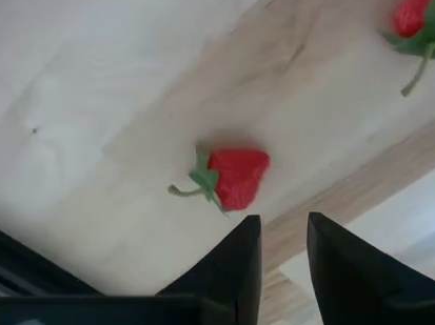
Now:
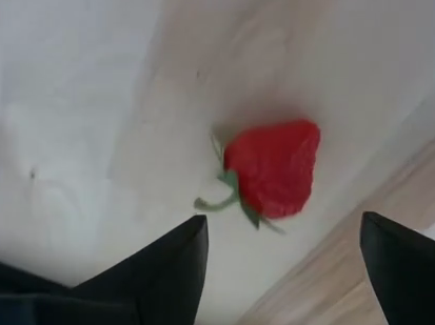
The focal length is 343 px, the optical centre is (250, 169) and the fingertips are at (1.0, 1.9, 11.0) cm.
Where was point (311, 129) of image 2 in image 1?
[265, 158]
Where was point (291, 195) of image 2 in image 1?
[244, 196]
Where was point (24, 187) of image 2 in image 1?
[20, 138]
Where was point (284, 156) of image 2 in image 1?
[249, 170]
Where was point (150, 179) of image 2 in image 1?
[136, 162]
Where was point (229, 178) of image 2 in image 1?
[209, 175]
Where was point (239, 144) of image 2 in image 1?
[221, 156]
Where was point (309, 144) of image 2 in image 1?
[262, 167]
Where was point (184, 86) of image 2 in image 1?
[189, 108]
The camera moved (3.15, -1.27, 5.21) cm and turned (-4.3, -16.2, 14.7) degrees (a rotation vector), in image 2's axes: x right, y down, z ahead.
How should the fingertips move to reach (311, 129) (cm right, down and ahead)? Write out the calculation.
Same point in image 1: (265, 158)
Lens distortion: small
Without the rotation = (265, 158) rotated by (4.3, 16.2, -14.7) degrees = (358, 114)
Shift in x = 358 - 311 = 47 px
Pixels from centre = 358 - 250 = 108 px
Depth = (focal length * move right - pixels from centre * move ahead) / shift = (343 * 3.15 - 108 * 5.21) / 47 = (1080.45 - 562.68) / 47 = 517.77 / 47 = 11.0 cm
Right of the camera = (x - centre x) * depth / focal length = (311 - 250) * 11.0 / 343 = 2.0 cm
Down from the camera = (y - centre y) * depth / focal length = (129 - 169) * 11.0 / 343 = -1.3 cm
From the fingertips = (right, down, depth) - fingertips = (2.0, -1.3, 11.0) - (1.0, 1.9, 11.0) = (1.0, -3.2, 0.0) cm
Between the fingers? no
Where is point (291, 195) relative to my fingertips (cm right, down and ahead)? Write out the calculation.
Same point in image 1: (244, 196)
Lens distortion: small
Without the rotation = (244, 196) rotated by (4.3, 16.2, -14.7) degrees = (346, 159)
Shift in x = 346 - 291 = 55 px
Pixels from centre = 346 - 250 = 96 px
Depth = (focal length * move right - pixels from centre * move ahead) / shift = (343 * 3.15 - 96 * 5.21) / 55 = (1080.45 - 500.16) / 55 = 580.29 / 55 = 10.6 cm
Right of the camera = (x - centre x) * depth / focal length = (291 - 250) * 10.6 / 343 = 1.3 cm
Down from the camera = (y - centre y) * depth / focal length = (195 - 169) * 10.6 / 343 = 0.8 cm
From the fingertips = (right, down, depth) - fingertips = (1.3, 0.8, 10.6) - (1.0, 1.9, 11.0) = (0.3, -1.1, -0.4) cm
Between the fingers? maybe
